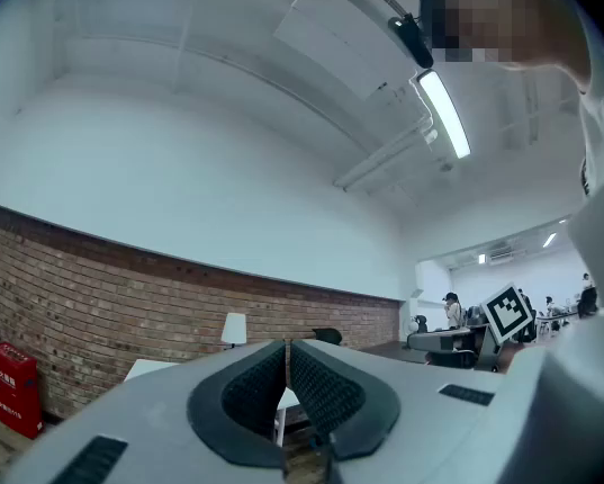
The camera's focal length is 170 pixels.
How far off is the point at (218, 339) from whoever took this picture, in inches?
39.3 in

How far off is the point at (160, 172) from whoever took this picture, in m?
0.960 m

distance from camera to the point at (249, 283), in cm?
127.9 cm

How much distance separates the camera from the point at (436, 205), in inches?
108.5 in

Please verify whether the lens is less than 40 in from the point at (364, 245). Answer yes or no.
no

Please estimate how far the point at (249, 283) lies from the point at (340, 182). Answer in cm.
171.6 cm

